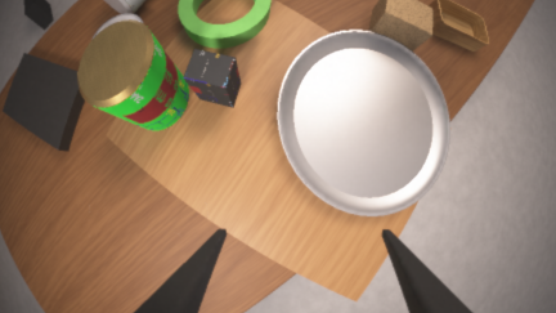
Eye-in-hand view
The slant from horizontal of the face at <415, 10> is 0 degrees.
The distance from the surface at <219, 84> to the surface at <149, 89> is 0.06 m.
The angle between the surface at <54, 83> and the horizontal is 0 degrees.
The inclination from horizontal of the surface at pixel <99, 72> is 0 degrees.
